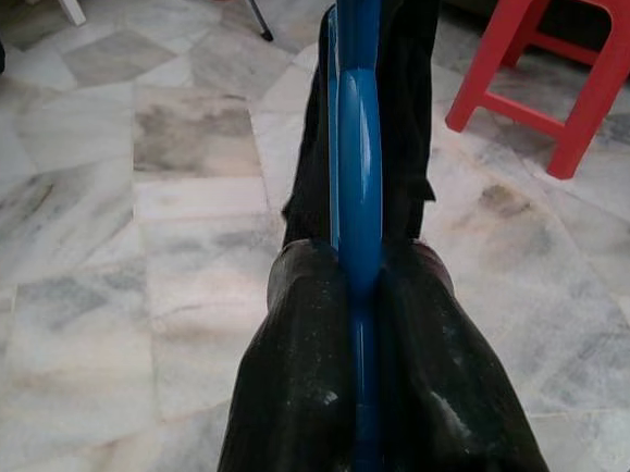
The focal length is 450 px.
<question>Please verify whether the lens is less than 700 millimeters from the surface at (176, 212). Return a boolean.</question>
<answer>false</answer>
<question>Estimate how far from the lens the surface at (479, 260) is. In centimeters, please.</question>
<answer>The surface at (479, 260) sits about 93.3 centimeters away.</answer>
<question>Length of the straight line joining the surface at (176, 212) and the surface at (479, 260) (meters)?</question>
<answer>About 0.665 meters apart.</answer>
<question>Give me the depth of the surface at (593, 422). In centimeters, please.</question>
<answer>The surface at (593, 422) sits about 76.2 centimeters away.</answer>
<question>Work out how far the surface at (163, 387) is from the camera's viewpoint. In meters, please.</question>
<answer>Maybe 0.786 meters.</answer>
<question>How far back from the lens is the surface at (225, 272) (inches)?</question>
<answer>I'd estimate 35.7 inches.</answer>
